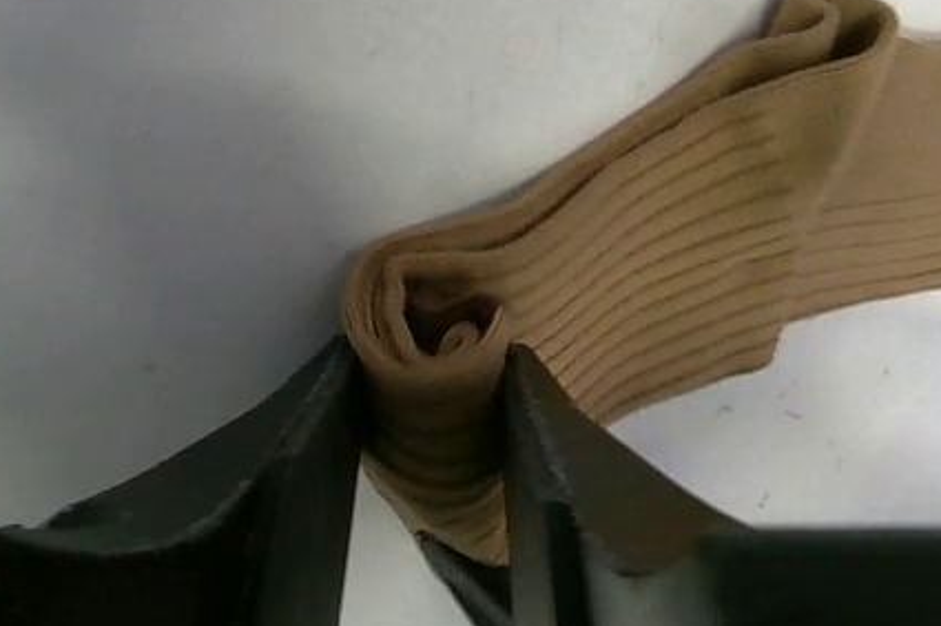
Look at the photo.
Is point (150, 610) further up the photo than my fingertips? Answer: no
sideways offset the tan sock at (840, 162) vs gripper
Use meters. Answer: right by 0.08 meters
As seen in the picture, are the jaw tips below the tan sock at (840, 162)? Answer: yes
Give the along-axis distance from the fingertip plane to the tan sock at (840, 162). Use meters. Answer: 0.05 meters
